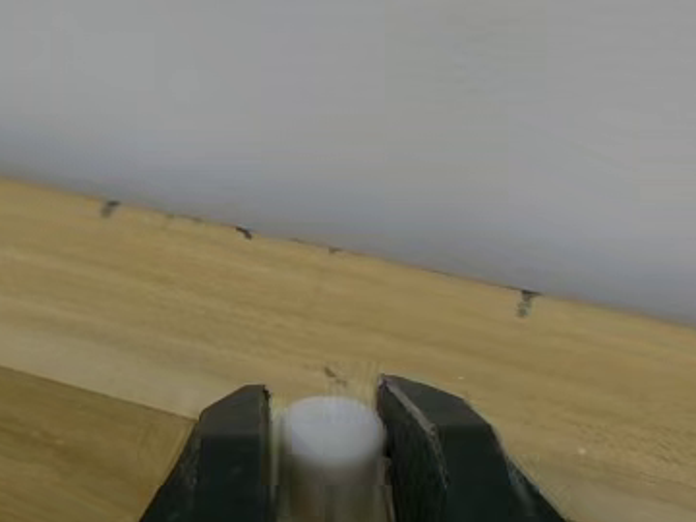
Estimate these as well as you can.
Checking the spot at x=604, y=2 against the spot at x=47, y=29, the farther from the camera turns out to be the spot at x=47, y=29.
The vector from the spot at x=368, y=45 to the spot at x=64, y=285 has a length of 3.3 inches.
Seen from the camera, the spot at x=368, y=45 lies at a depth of 6.4 inches.
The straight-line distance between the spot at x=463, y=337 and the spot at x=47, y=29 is 4.7 inches.
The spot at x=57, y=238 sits 6.8 inches from the camera.
